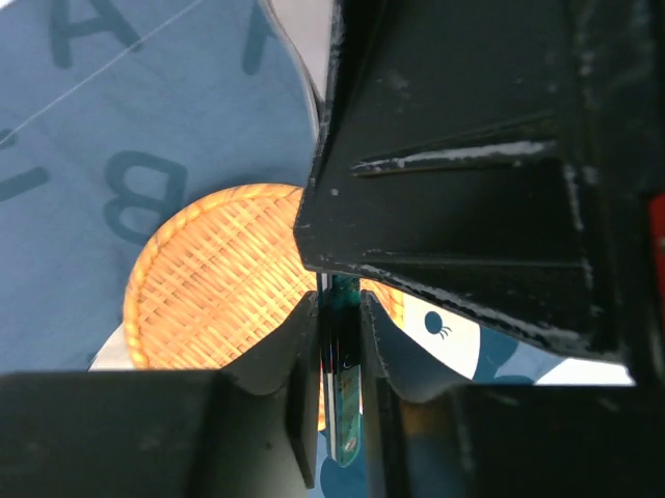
Comparing point <432, 315> and point <44, 378>, the smaller distance from the camera belongs to point <44, 378>.
Comparing point <224, 256> and point <381, 223>, the more distant object is point <224, 256>.
From point <224, 256> to point <381, 223> it is 19.8 cm.
The estimated depth of point <237, 316> from the camera is 27.2 cm.
The real-world distance between point <237, 316> and point <275, 369> is approximately 20.2 cm.
The picture puts point <275, 369> at a depth of 7.9 cm.
In this image, the depth of point <425, 283> is roughly 7.0 cm.
